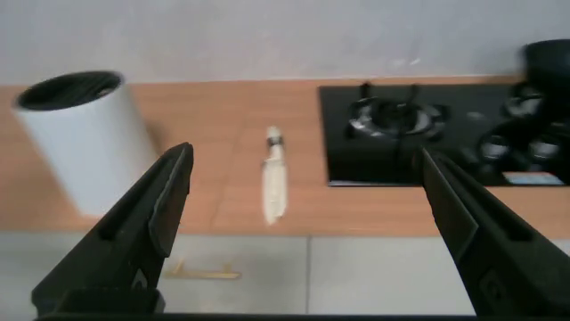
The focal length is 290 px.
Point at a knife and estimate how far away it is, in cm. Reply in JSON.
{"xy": [275, 176], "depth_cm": 53.3}
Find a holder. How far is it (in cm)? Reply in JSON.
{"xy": [85, 143], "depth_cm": 40.3}
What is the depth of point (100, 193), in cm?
45.5
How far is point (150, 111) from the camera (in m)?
0.754
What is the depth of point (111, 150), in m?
0.436
